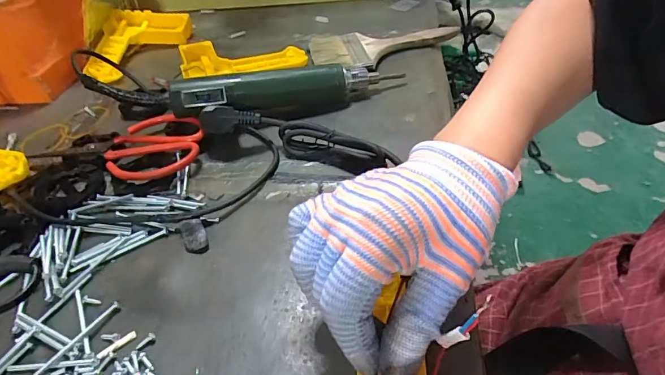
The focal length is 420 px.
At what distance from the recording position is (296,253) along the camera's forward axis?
22.2 cm

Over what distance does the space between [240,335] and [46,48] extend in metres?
0.475

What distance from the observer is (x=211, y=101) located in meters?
0.418

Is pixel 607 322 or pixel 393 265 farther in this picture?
pixel 607 322

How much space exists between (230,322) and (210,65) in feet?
1.190

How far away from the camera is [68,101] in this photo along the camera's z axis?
53.4 centimetres

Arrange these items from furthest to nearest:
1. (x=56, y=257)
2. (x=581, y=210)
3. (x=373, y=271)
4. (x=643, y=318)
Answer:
(x=581, y=210)
(x=56, y=257)
(x=643, y=318)
(x=373, y=271)

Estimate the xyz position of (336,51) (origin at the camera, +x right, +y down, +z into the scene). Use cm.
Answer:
(0.5, -17.0, 52.1)

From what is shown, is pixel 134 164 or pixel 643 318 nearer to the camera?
pixel 643 318

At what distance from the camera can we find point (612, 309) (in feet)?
0.936

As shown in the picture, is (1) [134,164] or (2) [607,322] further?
(1) [134,164]

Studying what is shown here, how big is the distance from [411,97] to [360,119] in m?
0.068

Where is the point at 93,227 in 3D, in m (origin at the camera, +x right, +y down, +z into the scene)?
(-0.209, 0.035, 0.363)

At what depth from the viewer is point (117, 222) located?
0.365 m

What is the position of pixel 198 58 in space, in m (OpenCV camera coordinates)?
(-0.180, -0.174, 0.558)

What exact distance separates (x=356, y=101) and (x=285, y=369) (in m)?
0.296

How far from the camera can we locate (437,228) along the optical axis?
0.188 m

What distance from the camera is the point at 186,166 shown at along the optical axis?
0.400 meters

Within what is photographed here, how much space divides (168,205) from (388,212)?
257mm

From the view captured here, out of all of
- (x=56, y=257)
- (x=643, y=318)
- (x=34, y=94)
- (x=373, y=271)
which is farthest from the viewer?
(x=34, y=94)

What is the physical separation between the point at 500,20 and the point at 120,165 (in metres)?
2.196

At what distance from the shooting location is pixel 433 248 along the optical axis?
0.617ft

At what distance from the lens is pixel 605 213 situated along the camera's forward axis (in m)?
1.219
